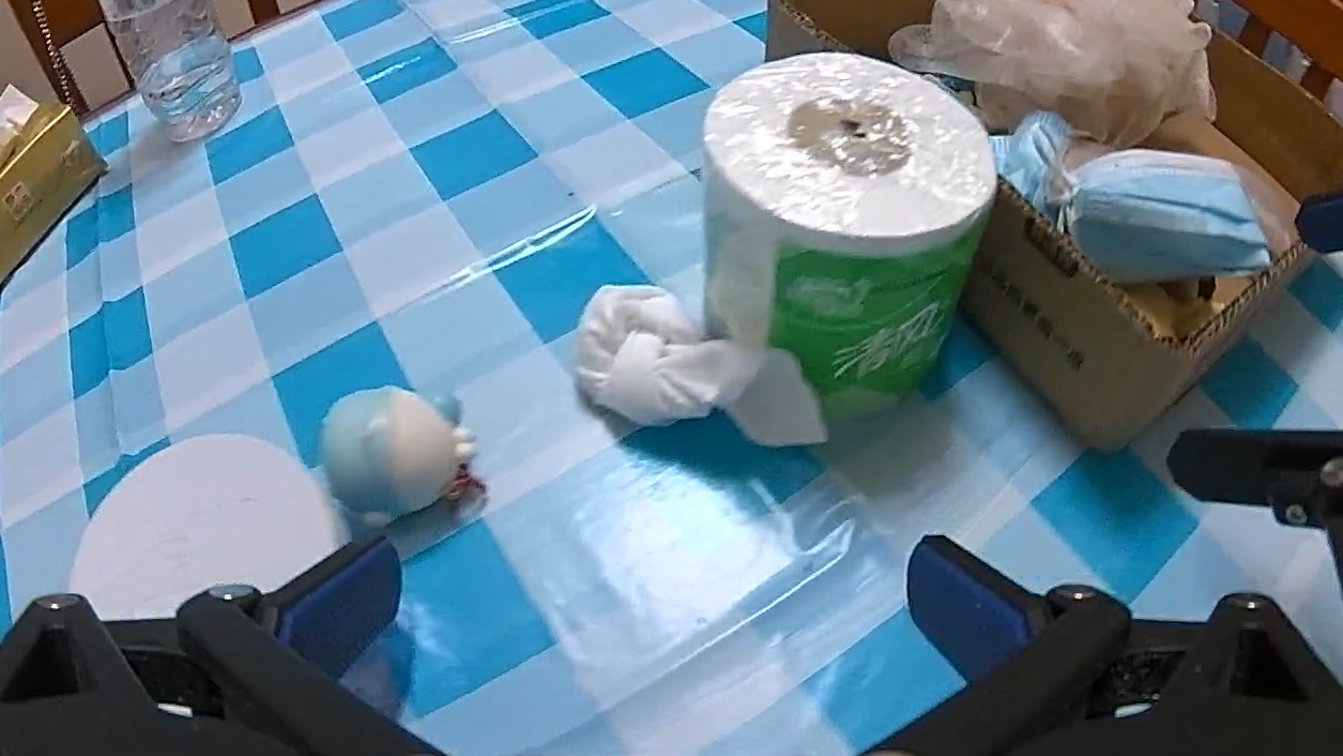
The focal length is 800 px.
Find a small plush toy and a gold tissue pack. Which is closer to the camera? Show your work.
Small plush toy: pixel (398, 453), depth ≈ 25.3 cm
Gold tissue pack: pixel (0, 196), depth ≈ 35.9 cm
Comparison: 25.3 < 35.9
Answer: small plush toy
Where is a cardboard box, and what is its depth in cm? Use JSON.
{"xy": [1105, 351], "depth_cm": 24.6}
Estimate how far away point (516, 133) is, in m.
0.413
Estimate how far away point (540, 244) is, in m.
0.360
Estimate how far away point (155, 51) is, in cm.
38.6
